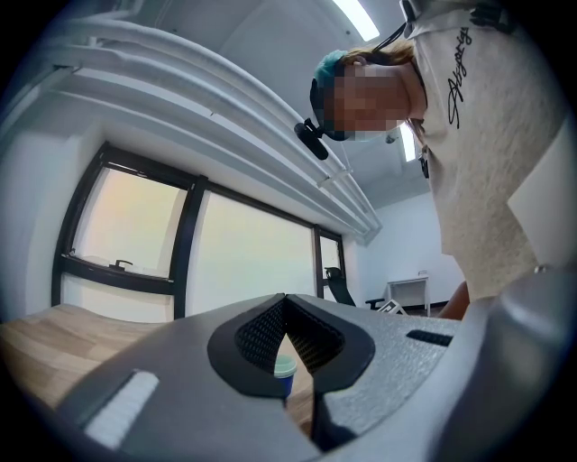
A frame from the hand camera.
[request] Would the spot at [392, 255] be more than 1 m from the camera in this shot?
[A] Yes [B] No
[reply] A
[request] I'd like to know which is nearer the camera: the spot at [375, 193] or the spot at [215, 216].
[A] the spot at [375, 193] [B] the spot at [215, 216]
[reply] B
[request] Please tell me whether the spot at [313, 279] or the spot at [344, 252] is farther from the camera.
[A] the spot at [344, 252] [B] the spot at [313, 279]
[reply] A
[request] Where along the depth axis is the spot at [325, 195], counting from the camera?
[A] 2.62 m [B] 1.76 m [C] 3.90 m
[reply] B
